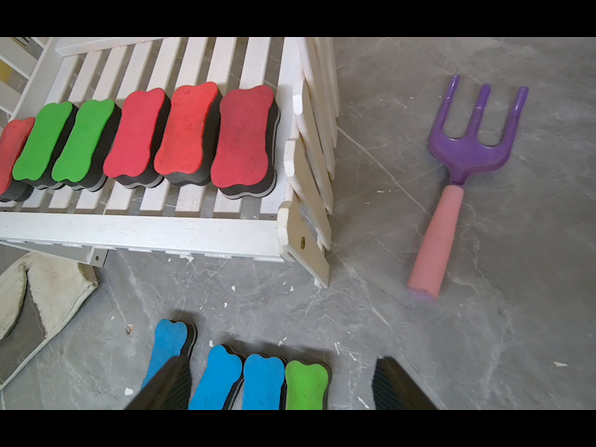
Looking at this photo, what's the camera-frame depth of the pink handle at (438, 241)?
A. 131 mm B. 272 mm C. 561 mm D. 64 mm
B

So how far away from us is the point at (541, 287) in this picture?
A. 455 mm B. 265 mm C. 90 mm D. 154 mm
B

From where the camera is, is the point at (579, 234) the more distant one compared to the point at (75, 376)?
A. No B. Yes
A

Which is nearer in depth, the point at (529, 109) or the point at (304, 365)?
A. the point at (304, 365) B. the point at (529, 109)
A

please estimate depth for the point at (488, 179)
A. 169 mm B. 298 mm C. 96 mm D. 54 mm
B

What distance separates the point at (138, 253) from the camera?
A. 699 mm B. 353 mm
B

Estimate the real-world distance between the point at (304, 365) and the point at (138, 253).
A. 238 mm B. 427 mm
A

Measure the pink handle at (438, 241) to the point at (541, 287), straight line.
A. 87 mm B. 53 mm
A

